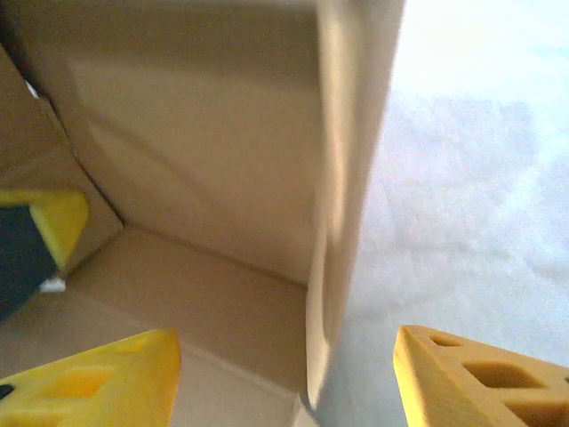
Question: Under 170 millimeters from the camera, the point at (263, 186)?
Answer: yes

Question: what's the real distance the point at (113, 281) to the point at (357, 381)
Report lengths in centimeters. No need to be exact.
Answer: 14 centimeters

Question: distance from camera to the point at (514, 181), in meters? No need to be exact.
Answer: 0.19 meters

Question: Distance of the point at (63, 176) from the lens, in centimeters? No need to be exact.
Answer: 17 centimeters

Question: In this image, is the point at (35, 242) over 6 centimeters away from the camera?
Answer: yes

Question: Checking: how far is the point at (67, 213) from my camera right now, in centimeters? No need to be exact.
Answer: 17 centimeters

